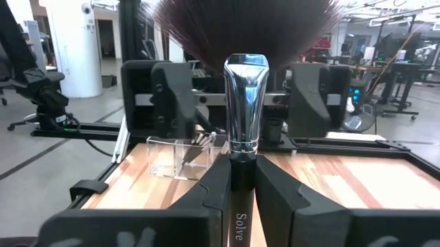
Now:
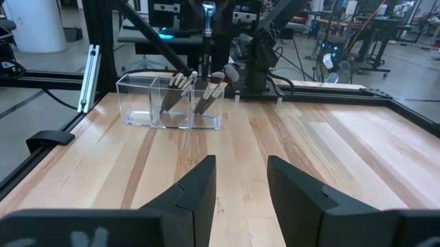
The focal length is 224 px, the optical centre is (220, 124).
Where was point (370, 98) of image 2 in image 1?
[387, 150]
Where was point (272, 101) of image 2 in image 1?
[287, 153]
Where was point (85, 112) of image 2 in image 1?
[118, 162]
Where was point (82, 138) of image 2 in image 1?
[115, 187]
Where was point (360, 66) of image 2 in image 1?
[384, 109]
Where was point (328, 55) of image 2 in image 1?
[349, 98]
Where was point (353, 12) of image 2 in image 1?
[371, 57]
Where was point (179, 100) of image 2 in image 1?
[200, 154]
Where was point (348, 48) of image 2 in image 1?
[369, 90]
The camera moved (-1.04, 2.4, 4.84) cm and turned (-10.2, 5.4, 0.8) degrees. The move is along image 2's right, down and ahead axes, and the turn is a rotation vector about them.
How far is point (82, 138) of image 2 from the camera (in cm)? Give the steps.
Same point in image 1: (115, 187)
Lens distortion: small
Corrected for the turn = (115, 187) rotated by (10.2, -5.4, -0.8) degrees = (93, 149)
Disparity in x = 93 - 82 = 11 px
Pixels from centre = 93 - 220 = -127 px
Depth = (focal length · move right - pixels from centre · move ahead) / disparity = (224 · (-1.04) - (-127) · 4.84) / 11 = (-232.96 - (-614.68)) / 11 = 381.72 / 11 = 34.7 cm
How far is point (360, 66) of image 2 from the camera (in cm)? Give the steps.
Same point in image 1: (384, 109)
Lens distortion: small
Corrected for the turn = (384, 109) rotated by (10.2, -5.4, -0.8) degrees = (357, 68)
Disparity in x = 357 - 360 = -3 px, too small to triangulate
Depth ≈ 399.4 cm
